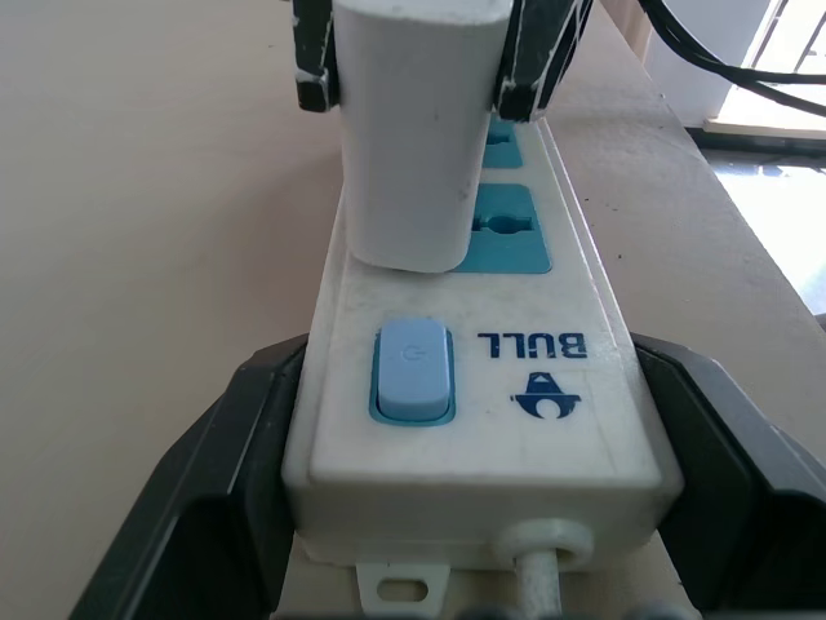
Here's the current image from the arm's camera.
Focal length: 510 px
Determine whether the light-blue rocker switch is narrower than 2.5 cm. Yes
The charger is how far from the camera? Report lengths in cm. About 7.9 cm
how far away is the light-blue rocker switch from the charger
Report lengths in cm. About 3.8 cm
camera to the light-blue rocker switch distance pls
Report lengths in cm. About 8.1 cm
